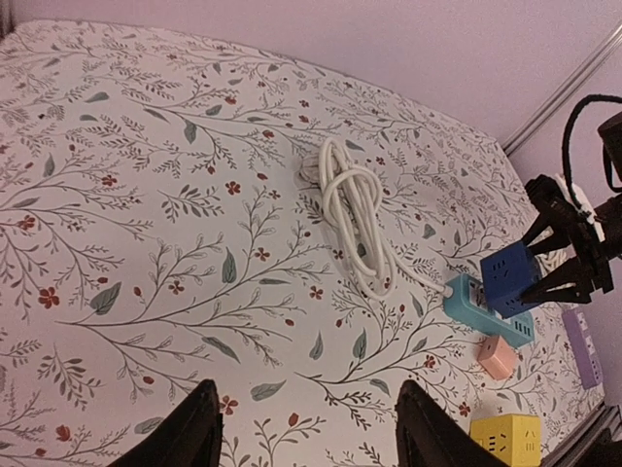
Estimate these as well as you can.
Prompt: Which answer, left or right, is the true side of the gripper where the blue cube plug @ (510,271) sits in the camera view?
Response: right

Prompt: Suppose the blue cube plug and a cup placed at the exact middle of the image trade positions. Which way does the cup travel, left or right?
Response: right

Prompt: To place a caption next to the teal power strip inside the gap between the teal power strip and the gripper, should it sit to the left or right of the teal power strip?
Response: left

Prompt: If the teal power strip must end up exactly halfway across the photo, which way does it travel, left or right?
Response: left

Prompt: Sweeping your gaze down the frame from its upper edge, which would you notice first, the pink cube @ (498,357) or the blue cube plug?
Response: the blue cube plug

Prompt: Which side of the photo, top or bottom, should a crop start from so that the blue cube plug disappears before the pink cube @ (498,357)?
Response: top

